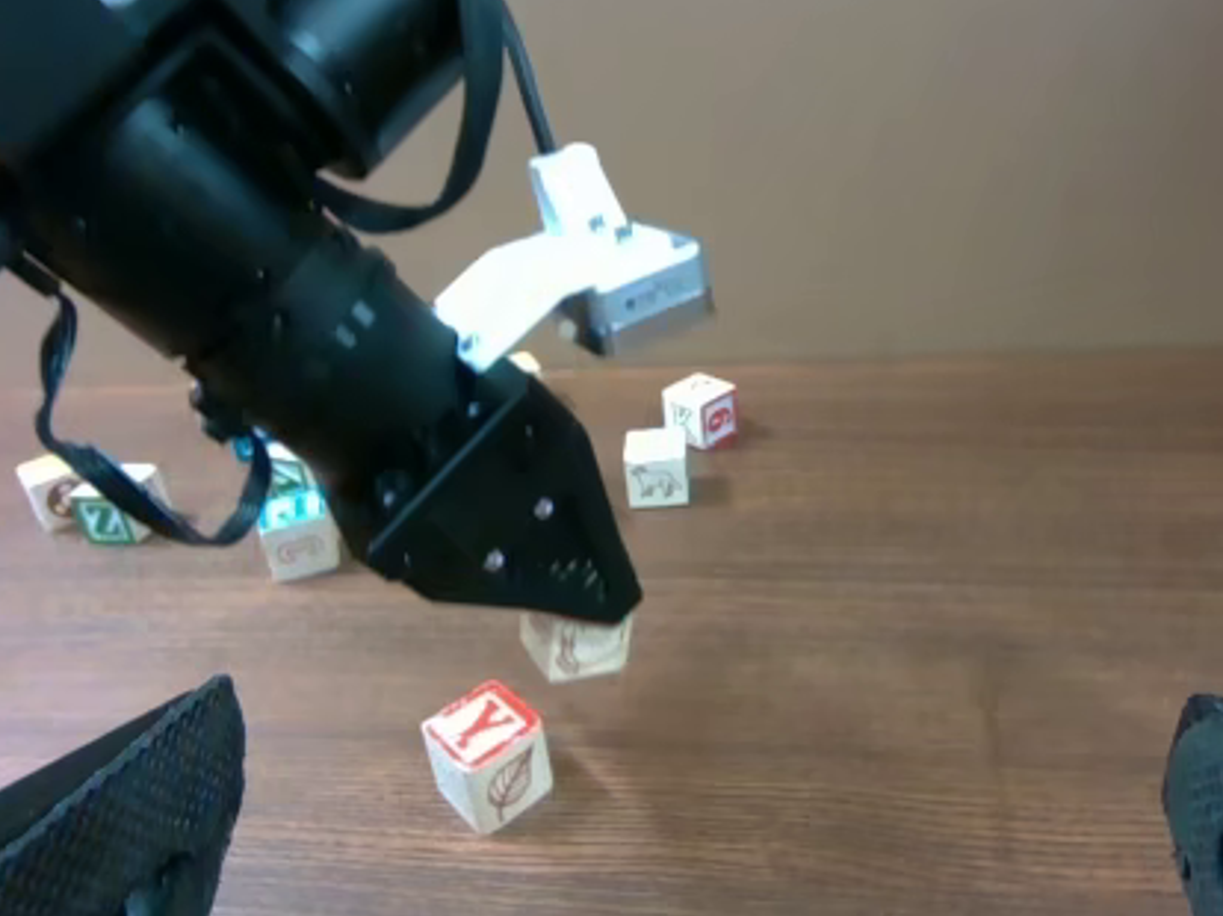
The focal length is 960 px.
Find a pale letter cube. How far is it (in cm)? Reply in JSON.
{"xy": [488, 749], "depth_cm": 30.7}
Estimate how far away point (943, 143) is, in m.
0.58
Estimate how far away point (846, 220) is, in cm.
60.5
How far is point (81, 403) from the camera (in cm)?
66.7
